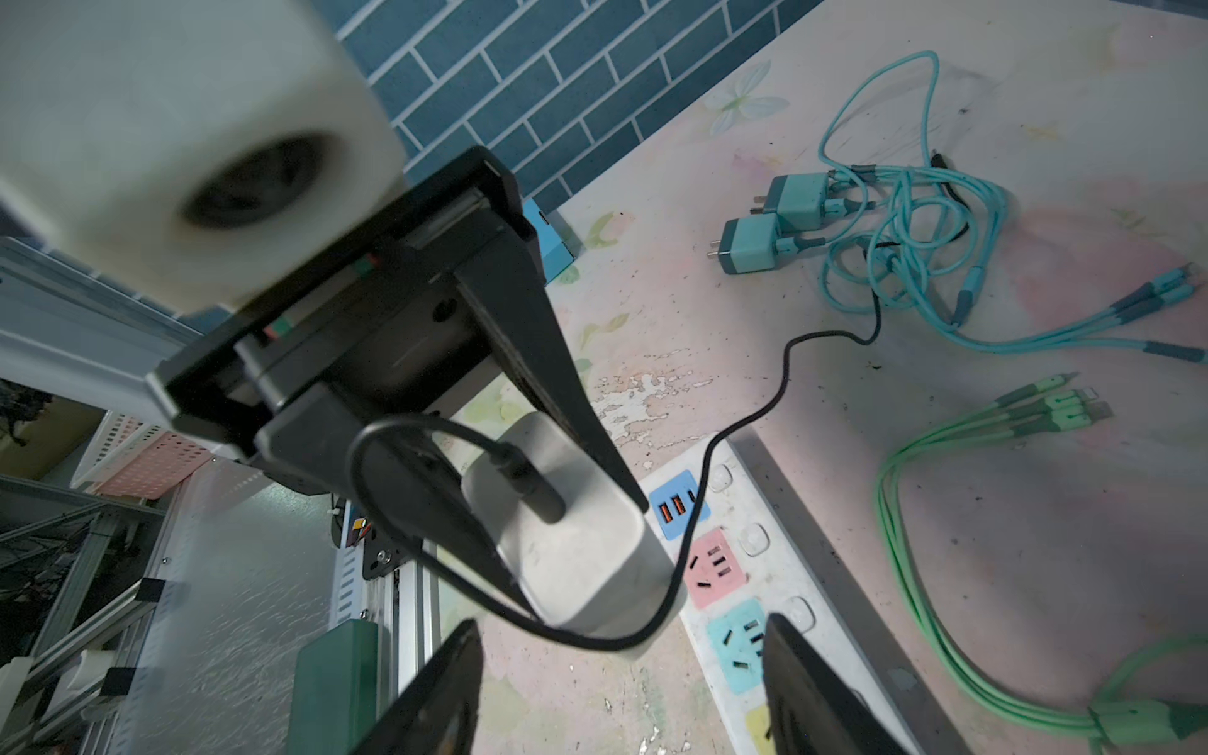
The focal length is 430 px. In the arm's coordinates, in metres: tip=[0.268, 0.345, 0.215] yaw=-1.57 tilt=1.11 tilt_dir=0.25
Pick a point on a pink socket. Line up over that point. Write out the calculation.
Pink socket: pixel (716, 568)
Going straight down, the gripper lands at: (615, 640)
Offset right in the image ≈ -0.013 m (measured in the arm's xy plane; from this camera angle, the point appears right of the landing spot)
Offset up in the image ≈ 0.050 m
Image right, in the arm's axes = (cos(yaw), sin(yaw)) = (cos(-1.57), sin(-1.57)) = (0.001, -1.000)
Image up, in the arm's axes = (-sin(yaw), cos(yaw)) = (1.000, 0.001)
Move = offset right × image right + offset up × image up = -0.013 × (0.001, -1.000) + 0.050 × (1.000, 0.001) = (0.050, 0.013) m
Goal = tip + move = (0.268, 0.345) + (0.050, 0.013) = (0.318, 0.358) m
Distance to move = √(0.050² + 0.013²) = 0.052 m
Already lined up (within 0.02 m)? 0.052 ≥ 0.02, so no
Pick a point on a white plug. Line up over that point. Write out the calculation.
White plug: pixel (574, 555)
Going straight down, the gripper lands at: (615, 640)
Offset right in the image ≈ -0.006 m
Offset up in the image ≈ 0.016 m
Image right, in the arm's axes = (cos(yaw), sin(yaw)) = (cos(-1.57), sin(-1.57)) = (0.001, -1.000)
Image up, in the arm's axes = (-sin(yaw), cos(yaw)) = (1.000, 0.001)
Move = offset right × image right + offset up × image up = -0.006 × (0.001, -1.000) + 0.016 × (1.000, 0.001) = (0.016, 0.006) m
Goal = tip + move = (0.268, 0.345) + (0.016, 0.006) = (0.284, 0.351) m
Distance to move = √(0.016² + 0.006²) = 0.017 m
Already lined up (within 0.02 m)? 0.017 < 0.02, so yes
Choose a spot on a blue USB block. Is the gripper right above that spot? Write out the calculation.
Blue USB block: pixel (677, 507)
Going straight down, the gripper lands at: (615, 640)
Offset right in the image ≈ -0.034 m (measured in the arm's xy plane; from this camera angle, the point appears right of the landing spot)
Offset up in the image ≈ 0.089 m
Image right, in the arm's axes = (cos(yaw), sin(yaw)) = (cos(-1.57), sin(-1.57)) = (0.001, -1.000)
Image up, in the arm's axes = (-sin(yaw), cos(yaw)) = (1.000, 0.001)
Move = offset right × image right + offset up × image up = -0.034 × (0.001, -1.000) + 0.089 × (1.000, 0.001) = (0.089, 0.034) m
Goal = tip + move = (0.268, 0.345) + (0.089, 0.034) = (0.357, 0.379) m
Distance to move = √(0.089² + 0.034²) = 0.095 m
Lined up (within 0.02 m)? 0.095 ≥ 0.02, so no
